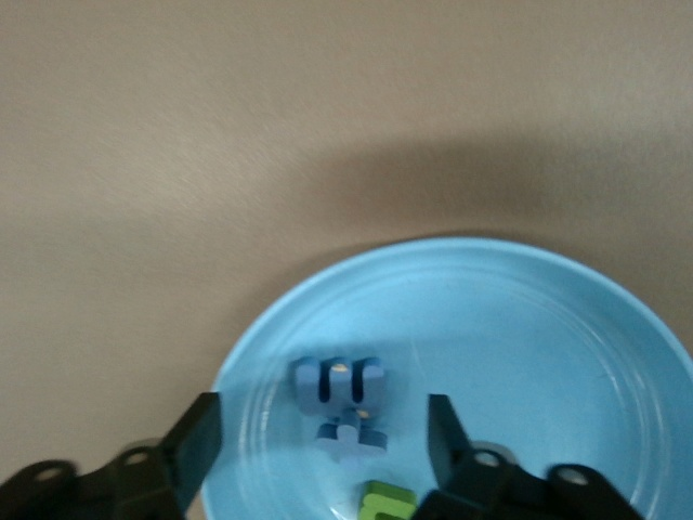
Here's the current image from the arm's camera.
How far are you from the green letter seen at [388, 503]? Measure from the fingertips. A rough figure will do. approx. 5 cm
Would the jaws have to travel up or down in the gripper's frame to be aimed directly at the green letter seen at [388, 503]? down
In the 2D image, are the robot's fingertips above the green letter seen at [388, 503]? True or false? true
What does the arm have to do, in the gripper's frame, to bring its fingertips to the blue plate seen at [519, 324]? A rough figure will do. right: 8 cm; up: 4 cm; forward: 1 cm
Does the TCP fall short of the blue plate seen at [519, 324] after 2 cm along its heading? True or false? false
